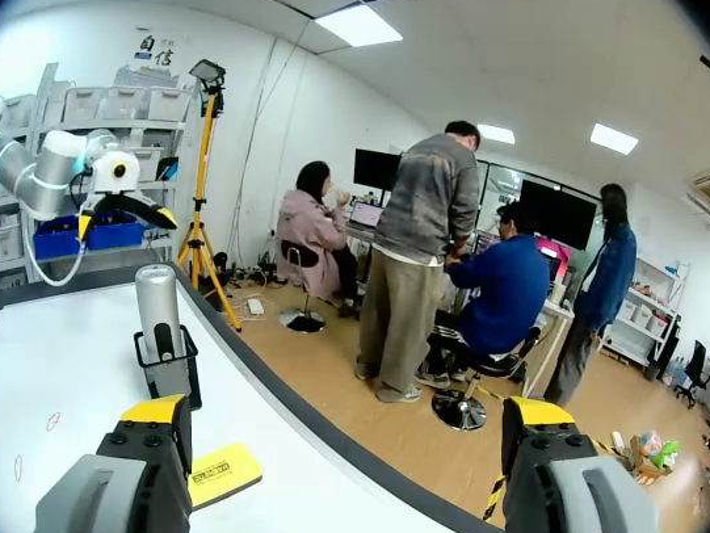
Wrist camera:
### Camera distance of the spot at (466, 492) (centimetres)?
86.7 cm

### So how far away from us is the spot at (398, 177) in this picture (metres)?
1.321 m

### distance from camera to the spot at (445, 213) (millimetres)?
1196 mm

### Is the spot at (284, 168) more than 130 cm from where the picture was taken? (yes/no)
yes

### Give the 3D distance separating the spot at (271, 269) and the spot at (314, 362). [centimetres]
146.1 cm

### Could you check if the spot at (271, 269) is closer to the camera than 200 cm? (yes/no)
no

